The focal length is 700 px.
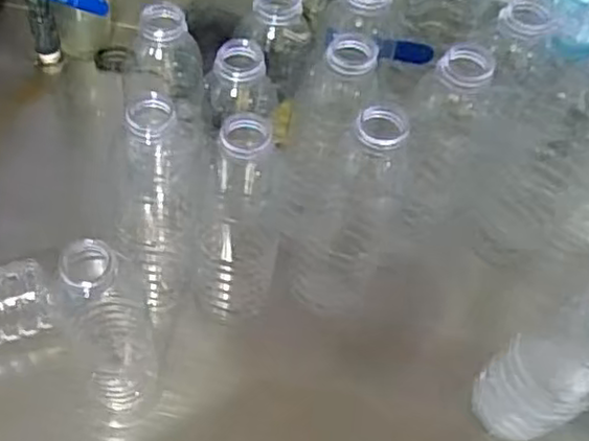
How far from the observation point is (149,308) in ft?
1.84

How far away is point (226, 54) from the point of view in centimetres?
47.1

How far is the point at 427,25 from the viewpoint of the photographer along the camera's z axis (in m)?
0.65

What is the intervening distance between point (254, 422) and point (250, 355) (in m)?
0.06

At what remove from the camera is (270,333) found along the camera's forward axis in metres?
0.59

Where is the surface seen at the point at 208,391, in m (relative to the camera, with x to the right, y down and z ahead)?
(-0.073, 0.144, 0.580)

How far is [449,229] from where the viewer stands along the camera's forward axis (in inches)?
24.91

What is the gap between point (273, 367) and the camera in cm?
59.4

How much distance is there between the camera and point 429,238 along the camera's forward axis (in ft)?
2.07

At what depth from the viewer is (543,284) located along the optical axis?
68.3 cm

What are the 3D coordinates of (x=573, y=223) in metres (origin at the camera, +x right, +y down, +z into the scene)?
(0.220, 0.006, 0.653)

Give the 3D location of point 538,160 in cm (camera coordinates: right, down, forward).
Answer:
(18.0, -4.3, 61.4)

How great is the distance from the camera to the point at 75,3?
22.94 inches
